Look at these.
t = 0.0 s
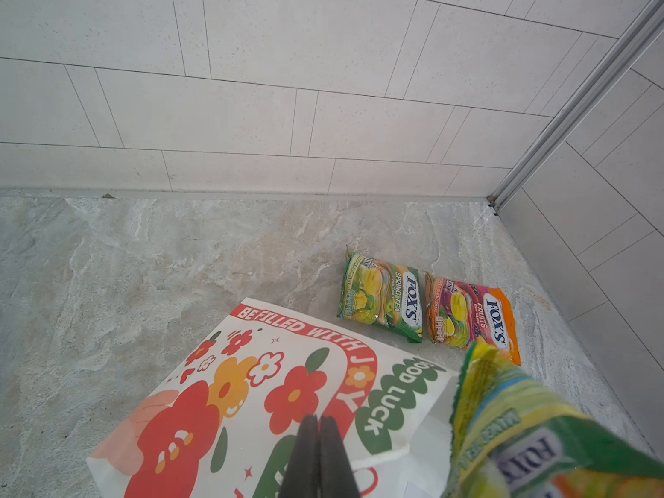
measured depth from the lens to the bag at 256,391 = 21.3 cm
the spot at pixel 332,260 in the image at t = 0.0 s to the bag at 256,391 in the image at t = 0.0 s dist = 33.9 cm
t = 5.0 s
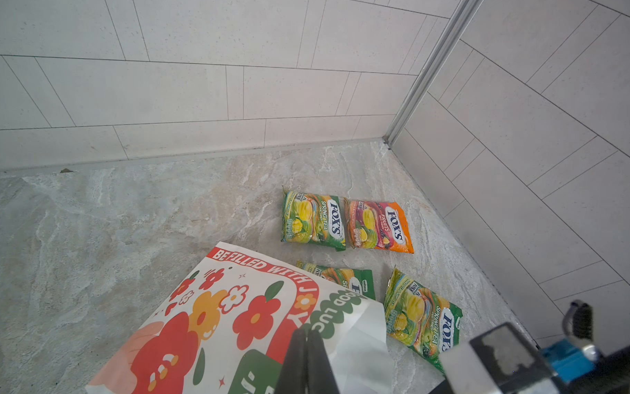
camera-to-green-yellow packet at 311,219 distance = 50.2 cm
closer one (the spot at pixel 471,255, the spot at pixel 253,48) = the spot at pixel 253,48
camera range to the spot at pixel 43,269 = 34.7 cm
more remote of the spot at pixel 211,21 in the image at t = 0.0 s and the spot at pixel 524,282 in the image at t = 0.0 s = the spot at pixel 524,282 in the image at t = 0.0 s
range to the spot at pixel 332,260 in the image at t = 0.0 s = 53.8 cm
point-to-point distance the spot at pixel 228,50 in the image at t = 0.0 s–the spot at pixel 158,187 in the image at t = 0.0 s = 28.6 cm
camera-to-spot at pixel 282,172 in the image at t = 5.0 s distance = 61.0 cm
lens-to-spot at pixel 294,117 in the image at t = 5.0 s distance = 64.6 cm
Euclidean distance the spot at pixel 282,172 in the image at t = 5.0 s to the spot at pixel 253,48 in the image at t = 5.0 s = 26.2 cm
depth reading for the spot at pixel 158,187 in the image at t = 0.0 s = 56.3 cm
